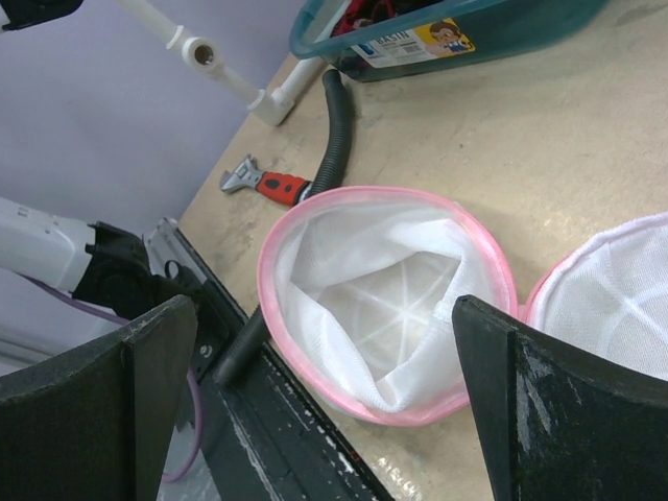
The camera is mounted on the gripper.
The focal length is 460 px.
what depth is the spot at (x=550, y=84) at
It's roughly 13.7 inches from the lens.
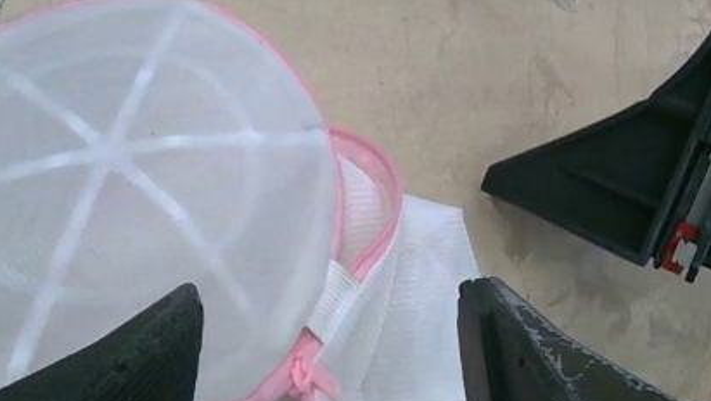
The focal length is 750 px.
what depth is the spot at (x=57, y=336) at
It's roughly 7.5 inches from the lens.
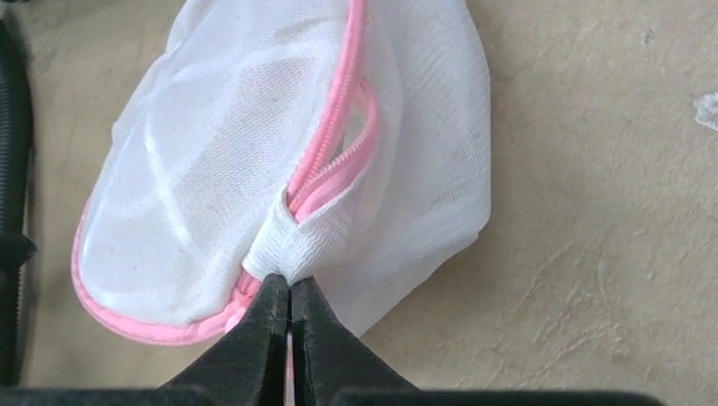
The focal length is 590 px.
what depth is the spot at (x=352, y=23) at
It's roughly 5.9 inches from the lens.
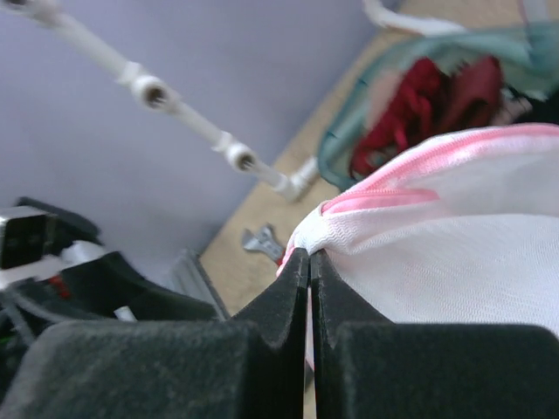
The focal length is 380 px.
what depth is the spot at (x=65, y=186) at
It's roughly 26.2 inches from the lens.
